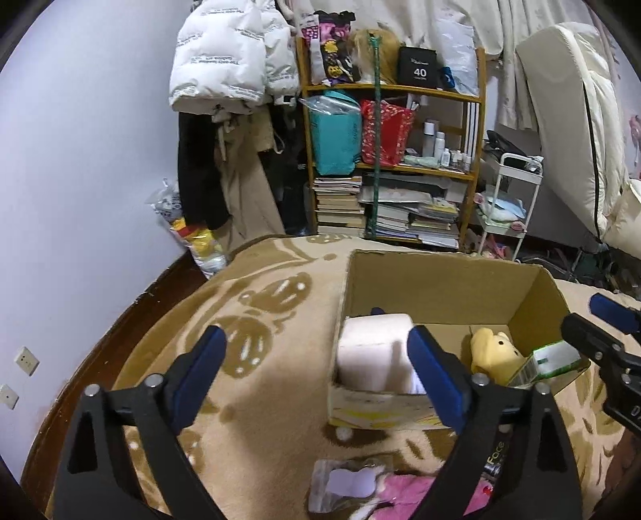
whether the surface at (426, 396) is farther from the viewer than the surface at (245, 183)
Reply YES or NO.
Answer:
NO
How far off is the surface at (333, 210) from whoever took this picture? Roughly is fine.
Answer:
1.03 meters
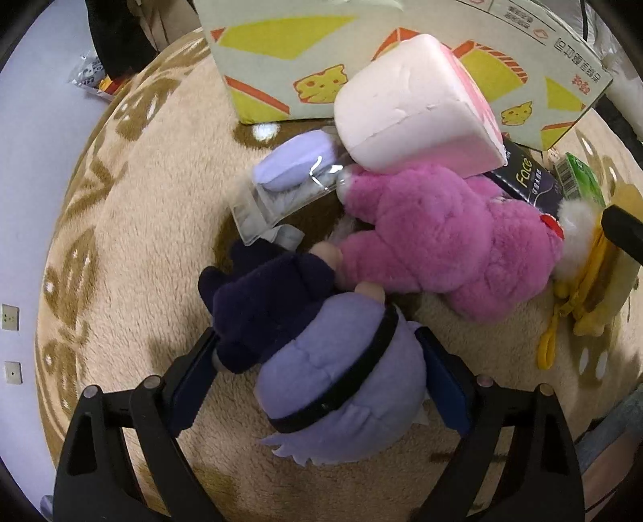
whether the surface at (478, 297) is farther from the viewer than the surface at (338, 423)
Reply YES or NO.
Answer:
YES
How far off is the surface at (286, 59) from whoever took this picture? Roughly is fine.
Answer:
0.09 meters
